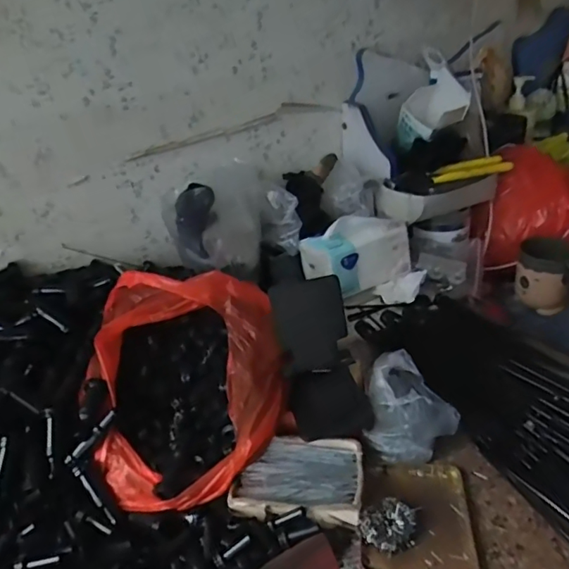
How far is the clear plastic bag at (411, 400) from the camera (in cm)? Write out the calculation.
Opposite edges: (382, 353), (452, 435)
True size ≈ 11.9 cm
Size in pixels = √((452 - 382)² + (435 - 353)²) = 108 px
Focal length ≈ 530 px
Distance = focal length × true size / size in pixels = 530 × 11.9 / 108 = 58.4 cm
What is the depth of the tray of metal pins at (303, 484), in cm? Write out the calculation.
Opposite edges: (229, 490), (361, 499)
True size ≈ 13.2 cm
Size in pixels = √((361 - 229)² + (499 - 490)²) = 132 px
Distance = focal length × true size / size in pixels = 530 × 13.2 / 132 = 53.0 cm
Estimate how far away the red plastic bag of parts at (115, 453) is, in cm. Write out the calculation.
Opposite edges: (156, 274), (156, 512)
True size ≈ 25.4 cm
Size in pixels = 512 - 274 = 238 px
Distance = focal length × true size / size in pixels = 530 × 25.4 / 238 = 56.6 cm
